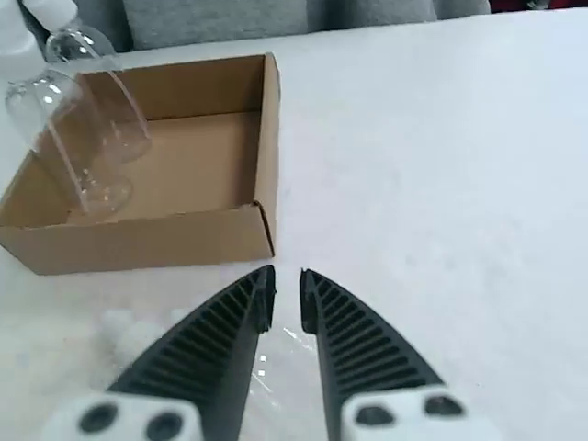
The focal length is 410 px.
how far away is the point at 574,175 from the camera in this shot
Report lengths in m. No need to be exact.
Approx. 0.29 m
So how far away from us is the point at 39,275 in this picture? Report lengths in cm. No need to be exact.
Approx. 27 cm
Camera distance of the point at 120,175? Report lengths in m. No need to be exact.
Approx. 0.32 m
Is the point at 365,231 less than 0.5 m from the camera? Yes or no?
Yes
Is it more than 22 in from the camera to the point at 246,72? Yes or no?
No
